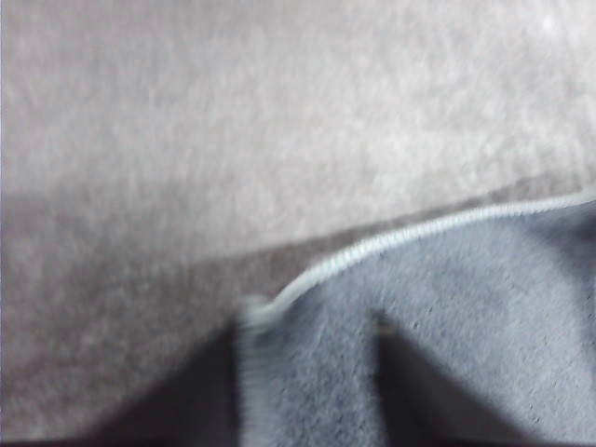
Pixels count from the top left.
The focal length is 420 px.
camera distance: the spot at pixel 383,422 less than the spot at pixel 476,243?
Yep
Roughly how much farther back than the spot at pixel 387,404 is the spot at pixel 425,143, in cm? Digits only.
10.2
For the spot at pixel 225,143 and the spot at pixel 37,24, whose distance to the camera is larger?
spot at pixel 225,143
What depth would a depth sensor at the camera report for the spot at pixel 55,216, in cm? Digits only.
10.5
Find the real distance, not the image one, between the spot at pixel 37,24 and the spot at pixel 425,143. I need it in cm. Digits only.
15.2
